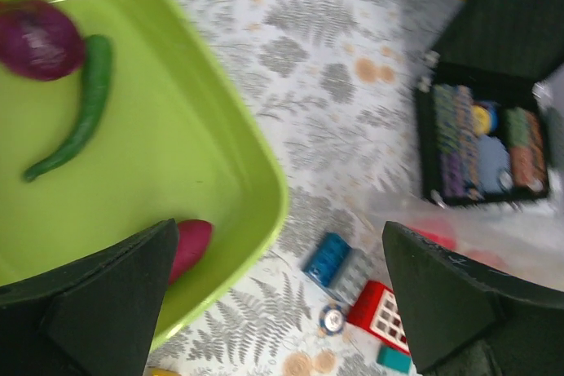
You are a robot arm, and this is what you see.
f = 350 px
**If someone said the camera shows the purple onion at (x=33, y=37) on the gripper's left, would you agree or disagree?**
Agree.

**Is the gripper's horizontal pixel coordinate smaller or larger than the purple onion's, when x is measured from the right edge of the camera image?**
Smaller.

